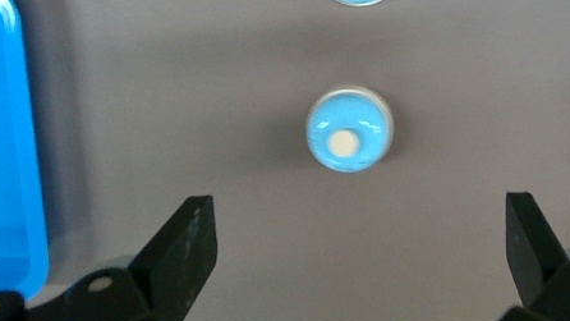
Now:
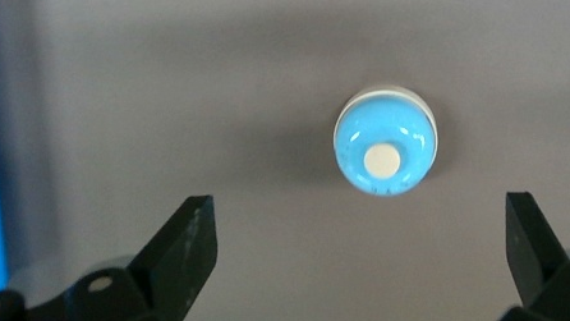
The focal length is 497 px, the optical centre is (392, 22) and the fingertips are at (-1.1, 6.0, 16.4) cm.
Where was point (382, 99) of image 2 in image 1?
[344, 96]
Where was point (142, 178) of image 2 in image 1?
[158, 162]
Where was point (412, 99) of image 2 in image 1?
[369, 95]
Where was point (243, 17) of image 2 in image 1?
[236, 32]
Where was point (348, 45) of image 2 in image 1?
[318, 53]
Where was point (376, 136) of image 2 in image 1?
[339, 125]
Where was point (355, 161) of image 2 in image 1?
[323, 145]
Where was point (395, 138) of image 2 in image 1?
[354, 127]
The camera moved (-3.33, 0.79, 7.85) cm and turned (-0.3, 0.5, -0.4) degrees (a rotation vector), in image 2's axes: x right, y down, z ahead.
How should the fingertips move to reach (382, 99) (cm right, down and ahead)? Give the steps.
Match in image 1: (344, 96)
Lens distortion: small
Without the rotation = (344, 96) rotated by (0.3, -0.5, 0.4) degrees = (339, 93)
Parallax in x = 339 - 382 = -43 px
Pixels from centre = 339 - 392 = -53 px
Depth = (focal length * move right - pixels from centre * move ahead) / parallax = (497 * (-3.33) - (-53) * 7.85) / (-43) = (-1655.01 - (-416.05)) / (-43) = -1238.96 / (-43) = 28.8 cm
Right of the camera = (x - centre x) * depth / focal length = (382 - 392) * 28.8 / 497 = -0.6 cm
Down from the camera = (y - centre y) * depth / focal length = (99 - 22) * 28.8 / 497 = 4.5 cm
Offset = (right, down, depth) - fingertips = (-0.6, 4.5, 28.8) - (-1.1, 6.0, 16.4) = (0.5, -1.5, 12.4) cm
Would closing now pinch that exact spot? no
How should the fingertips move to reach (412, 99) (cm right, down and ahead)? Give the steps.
Match in image 1: (369, 95)
Lens distortion: small
Without the rotation = (369, 95) rotated by (0.3, -0.5, 0.4) degrees = (364, 92)
Parallax in x = 364 - 412 = -48 px
Pixels from centre = 364 - 392 = -28 px
Depth = (focal length * move right - pixels from centre * move ahead) / parallax = (497 * (-3.33) - (-28) * 7.85) / (-48) = (-1655.01 - (-219.8)) / (-48) = -1435.21 / (-48) = 29.9 cm
Right of the camera = (x - centre x) * depth / focal length = (412 - 392) * 29.9 / 497 = 1.2 cm
Down from the camera = (y - centre y) * depth / focal length = (99 - 22) * 29.9 / 497 = 4.6 cm
Offset = (right, down, depth) - fingertips = (1.2, 4.6, 29.9) - (-1.1, 6.0, 16.4) = (2.3, -1.4, 13.5) cm
Would closing now pinch that exact spot? no
